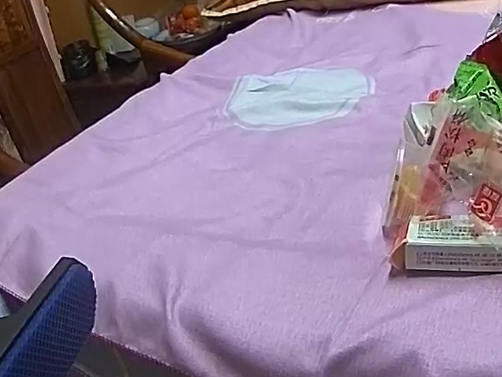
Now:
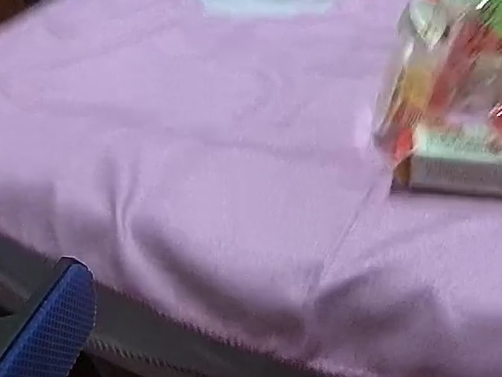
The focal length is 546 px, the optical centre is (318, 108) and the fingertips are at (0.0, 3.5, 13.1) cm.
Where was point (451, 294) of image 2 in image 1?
[434, 357]
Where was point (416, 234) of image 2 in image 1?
[408, 309]
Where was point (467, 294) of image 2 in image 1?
[447, 356]
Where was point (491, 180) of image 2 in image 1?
[473, 261]
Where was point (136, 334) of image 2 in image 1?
out of view
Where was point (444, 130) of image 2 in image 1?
[433, 221]
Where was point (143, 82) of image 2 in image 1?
[185, 195]
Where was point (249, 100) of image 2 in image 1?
[278, 206]
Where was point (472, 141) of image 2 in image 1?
[456, 229]
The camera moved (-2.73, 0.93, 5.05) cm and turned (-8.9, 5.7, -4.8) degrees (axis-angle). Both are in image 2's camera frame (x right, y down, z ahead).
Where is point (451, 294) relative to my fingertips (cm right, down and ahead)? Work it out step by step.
Match in image 1: (434, 357)
Lens distortion: significant, but it mostly cancels in the depth
Without the rotation = (434, 357) rotated by (8.9, -5.7, 4.8) degrees = (357, 264)
Disparity in x = 357 - 451 = -94 px
Pixels from centre = 357 - 318 = 39 px
Depth = (focal length · move right - pixels from centre · move ahead) / disparity = (546 · (-2.73) - 39 · 5.05) / (-94) = (-1490.58 - 196.95) / (-94) = -1687.53 / (-94) = 18.0 cm
Right of the camera ≈ 4.7 cm
Down from the camera ≈ 6.5 cm
Offset = (right, down, depth) - fingertips = (4.7, 6.5, 18.0) - (0.0, 3.5, 13.1) = (4.7, 3.0, 4.9) cm
Would the fingertips close on that exact spot? no
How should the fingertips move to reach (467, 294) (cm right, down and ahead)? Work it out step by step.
Match in image 1: (447, 356)
Lens distortion: significant, but it mostly cancels in the depth
Without the rotation = (447, 356) rotated by (8.9, -5.7, 4.8) degrees = (369, 264)
Disparity in x = 369 - 467 = -98 px
Pixels from centre = 369 - 318 = 51 px
Depth = (focal length · move right - pixels from centre · move ahead) / disparity = (546 · (-2.73) - 51 · 5.05) / (-98) = (-1490.58 - 257.55) / (-98) = -1748.13 / (-98) = 17.8 cm
Right of the camera ≈ 5.2 cm
Down from the camera ≈ 6.5 cm
Offset = (right, down, depth) - fingertips = (5.2, 6.5, 17.8) - (0.0, 3.5, 13.1) = (5.2, 3.0, 4.7) cm
Would the fingertips close on that exact spot? no
